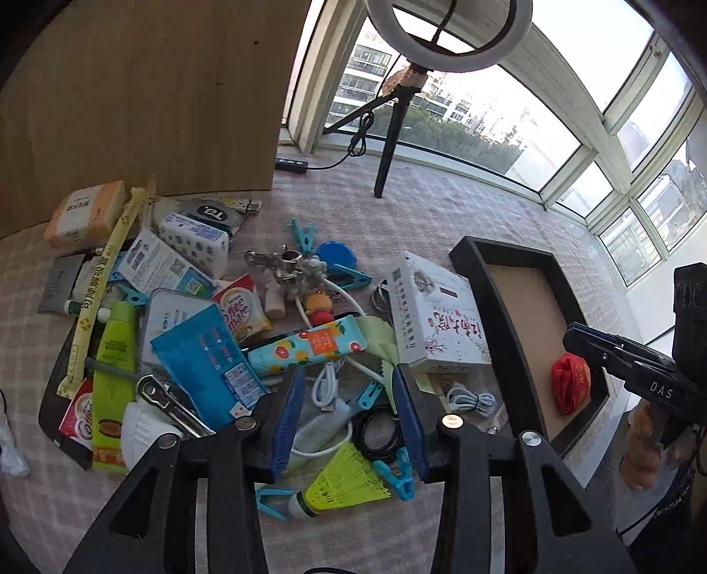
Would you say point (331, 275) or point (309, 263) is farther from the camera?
Point (331, 275).
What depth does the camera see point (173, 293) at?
~197 millimeters.
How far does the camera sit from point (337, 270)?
~287 millimeters.
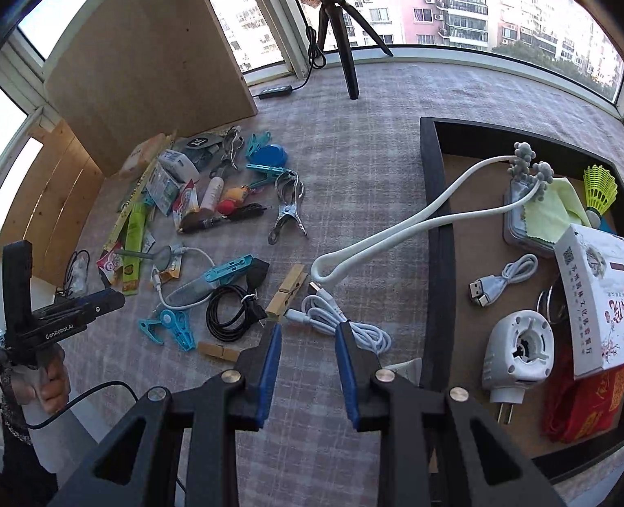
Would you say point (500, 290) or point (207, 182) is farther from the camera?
Point (207, 182).
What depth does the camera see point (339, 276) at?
~178 millimeters.
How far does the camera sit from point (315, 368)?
~198 millimeters.
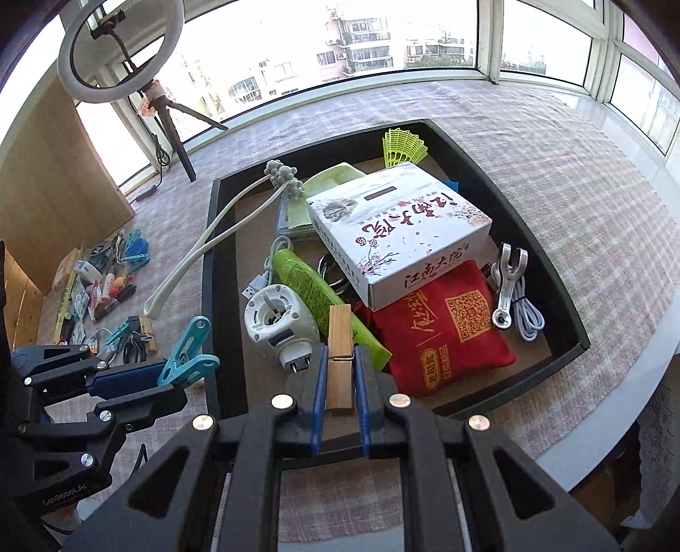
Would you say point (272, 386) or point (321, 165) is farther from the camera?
Point (321, 165).
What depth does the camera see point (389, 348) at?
~186 millimeters.
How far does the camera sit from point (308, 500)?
~166 millimeters.
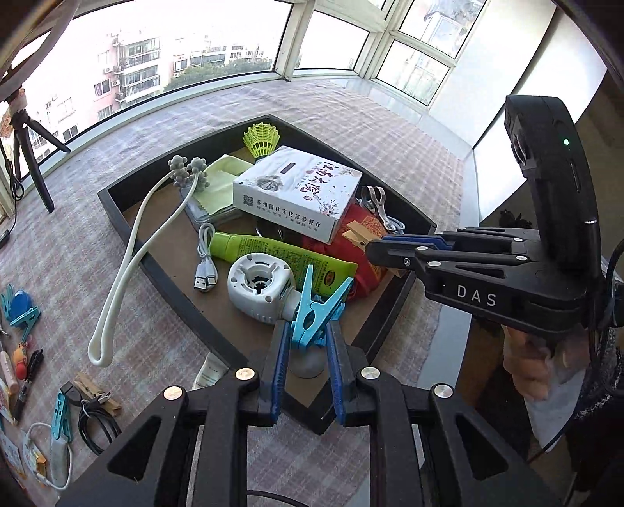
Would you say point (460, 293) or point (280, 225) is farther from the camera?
Point (280, 225).
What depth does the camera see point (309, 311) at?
~129 millimeters.
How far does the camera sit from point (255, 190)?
~227 millimeters.
